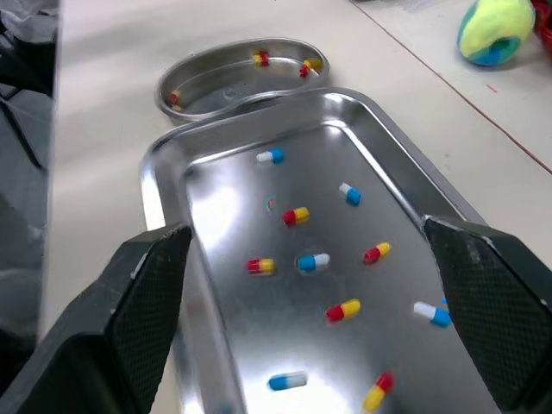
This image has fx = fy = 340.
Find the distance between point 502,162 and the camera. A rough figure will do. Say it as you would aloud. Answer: Twenty-seven centimetres
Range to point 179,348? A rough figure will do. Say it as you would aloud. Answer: Nineteen centimetres
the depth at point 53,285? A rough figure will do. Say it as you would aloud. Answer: Twenty-three centimetres
